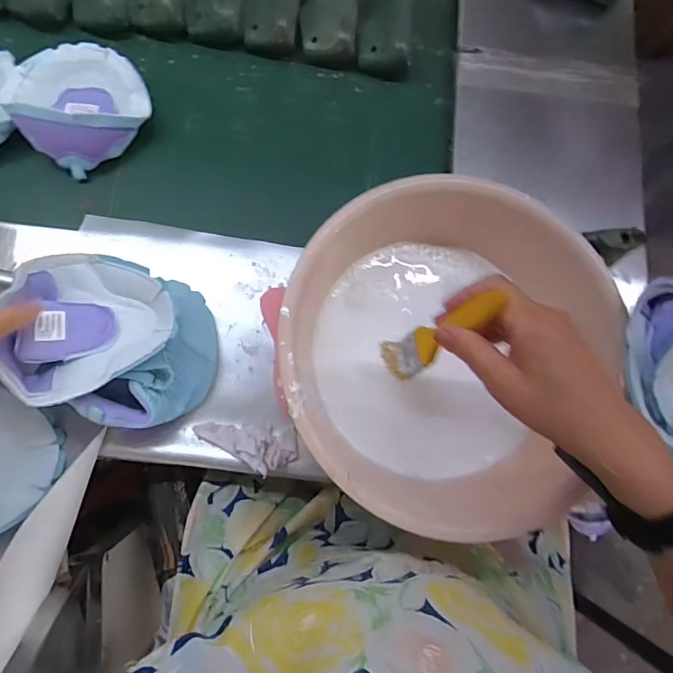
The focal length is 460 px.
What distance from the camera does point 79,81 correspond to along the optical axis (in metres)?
0.543

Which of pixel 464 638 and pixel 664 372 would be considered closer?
pixel 464 638

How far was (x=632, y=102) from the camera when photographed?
1.966 ft

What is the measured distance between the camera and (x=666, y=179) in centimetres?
88.3

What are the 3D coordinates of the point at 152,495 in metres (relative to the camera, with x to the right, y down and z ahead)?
(-0.216, 0.184, 0.538)

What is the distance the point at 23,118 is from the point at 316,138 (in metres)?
0.345

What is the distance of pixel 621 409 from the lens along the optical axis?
294 mm

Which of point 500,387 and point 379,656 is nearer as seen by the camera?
point 379,656

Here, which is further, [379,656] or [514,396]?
[514,396]

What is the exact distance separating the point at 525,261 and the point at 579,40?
399mm

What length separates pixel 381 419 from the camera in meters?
0.488

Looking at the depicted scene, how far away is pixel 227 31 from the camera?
563mm

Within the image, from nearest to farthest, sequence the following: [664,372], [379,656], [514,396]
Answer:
[379,656]
[514,396]
[664,372]

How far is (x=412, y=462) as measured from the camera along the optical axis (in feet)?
1.576

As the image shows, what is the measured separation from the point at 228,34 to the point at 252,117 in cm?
11.0

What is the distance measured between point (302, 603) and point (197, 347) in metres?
0.268

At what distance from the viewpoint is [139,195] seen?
1.805ft

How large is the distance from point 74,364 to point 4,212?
279mm

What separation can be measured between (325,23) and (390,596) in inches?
24.86

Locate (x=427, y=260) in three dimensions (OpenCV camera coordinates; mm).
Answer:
(101, -86, 509)

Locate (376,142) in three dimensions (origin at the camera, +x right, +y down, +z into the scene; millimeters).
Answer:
(51, -256, 585)

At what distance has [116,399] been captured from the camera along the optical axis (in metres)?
0.417

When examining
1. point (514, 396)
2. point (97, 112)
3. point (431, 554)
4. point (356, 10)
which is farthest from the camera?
point (356, 10)
